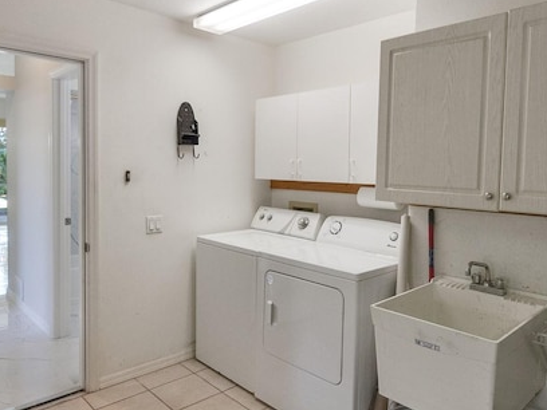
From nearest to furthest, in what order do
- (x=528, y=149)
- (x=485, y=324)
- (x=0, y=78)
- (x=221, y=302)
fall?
(x=528, y=149), (x=485, y=324), (x=221, y=302), (x=0, y=78)

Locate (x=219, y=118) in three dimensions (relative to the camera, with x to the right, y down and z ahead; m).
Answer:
(-0.42, -0.68, 3.29)

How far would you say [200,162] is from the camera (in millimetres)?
3213

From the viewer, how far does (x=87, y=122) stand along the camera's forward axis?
267 cm

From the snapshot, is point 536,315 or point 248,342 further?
point 248,342

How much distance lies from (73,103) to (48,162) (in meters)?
0.57

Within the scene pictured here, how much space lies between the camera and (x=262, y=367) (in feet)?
8.71

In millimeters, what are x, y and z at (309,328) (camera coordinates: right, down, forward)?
(200, 679, 2346)

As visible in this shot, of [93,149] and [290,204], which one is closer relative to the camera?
[93,149]

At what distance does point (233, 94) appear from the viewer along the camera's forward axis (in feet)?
11.0

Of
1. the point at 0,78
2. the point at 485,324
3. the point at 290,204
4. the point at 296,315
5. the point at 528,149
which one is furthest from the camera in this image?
the point at 0,78

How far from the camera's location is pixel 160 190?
3010 mm

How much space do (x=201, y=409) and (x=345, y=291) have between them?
48.6 inches

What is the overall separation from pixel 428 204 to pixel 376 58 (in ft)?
4.72

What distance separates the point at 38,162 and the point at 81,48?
162cm

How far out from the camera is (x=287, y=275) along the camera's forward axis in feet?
8.06

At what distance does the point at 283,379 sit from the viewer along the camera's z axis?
252 cm

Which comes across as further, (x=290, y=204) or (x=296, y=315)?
(x=290, y=204)

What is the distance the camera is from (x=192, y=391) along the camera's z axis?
2845 millimetres

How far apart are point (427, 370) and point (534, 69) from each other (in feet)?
3.85

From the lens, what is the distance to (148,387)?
2884mm

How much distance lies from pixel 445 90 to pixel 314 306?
1.29 meters

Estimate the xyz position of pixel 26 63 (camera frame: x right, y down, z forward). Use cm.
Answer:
(-231, -133, 398)
